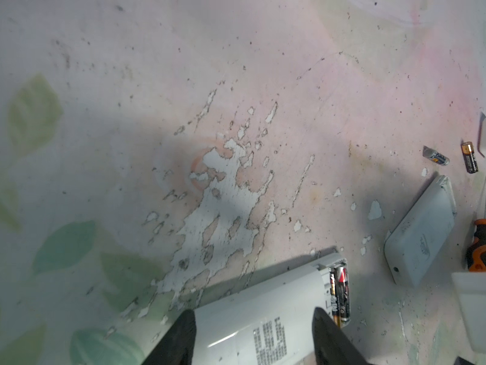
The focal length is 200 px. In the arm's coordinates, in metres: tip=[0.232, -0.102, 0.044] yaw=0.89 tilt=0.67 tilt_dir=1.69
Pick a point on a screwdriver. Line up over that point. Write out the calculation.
Screwdriver: pixel (481, 256)
Spot straight below the gripper: (221, 288)
Gap right in the picture ≈ 0.370 m
Gap up in the picture ≈ -0.023 m, ignoring height (the point only appears above the landing spot because of the viewpoint)
Picture right, in the arm's axes = (cos(yaw), sin(yaw)) = (cos(0.89), sin(0.89)) = (0.629, 0.777)
Picture up, in the arm's axes = (-sin(yaw), cos(yaw)) = (-0.777, 0.629)
Move = gap right · picture right + gap up · picture up = 0.370 · (0.629, 0.777) + (-0.023) · (-0.777, 0.629) = (0.251, 0.273) m
Goal = tip + move = (0.232, -0.102) + (0.251, 0.273) = (0.483, 0.171) m
Distance to move = √(0.251² + 0.273²) = 0.371 m
Lined up already (within 0.02 m)? 0.371 ≥ 0.02, so no
